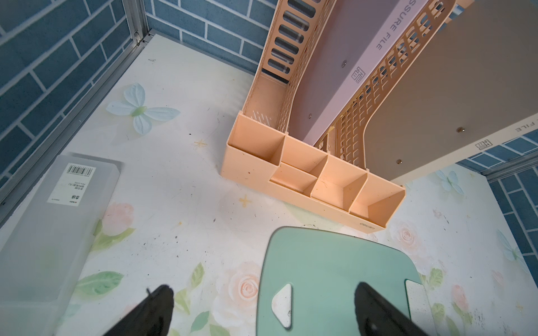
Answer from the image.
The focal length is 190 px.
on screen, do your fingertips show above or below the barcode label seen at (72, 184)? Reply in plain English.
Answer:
The fingertips appear below the barcode label seen at (72, 184) in the picture.
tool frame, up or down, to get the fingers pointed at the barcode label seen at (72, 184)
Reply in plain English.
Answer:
The gripper should go down.
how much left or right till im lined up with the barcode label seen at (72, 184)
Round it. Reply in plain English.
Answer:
Maybe 26 cm left.
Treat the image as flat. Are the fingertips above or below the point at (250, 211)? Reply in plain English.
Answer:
The fingertips appear below the point at (250, 211) in the image.
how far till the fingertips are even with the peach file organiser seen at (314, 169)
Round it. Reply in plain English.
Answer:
25 cm from the fingertips.
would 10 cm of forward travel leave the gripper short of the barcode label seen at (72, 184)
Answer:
yes
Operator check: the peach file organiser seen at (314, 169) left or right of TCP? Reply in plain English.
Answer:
Pretty sure it's right.
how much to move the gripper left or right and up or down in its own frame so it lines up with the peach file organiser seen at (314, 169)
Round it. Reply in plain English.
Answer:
You'd move 9 cm right and 5 cm down.
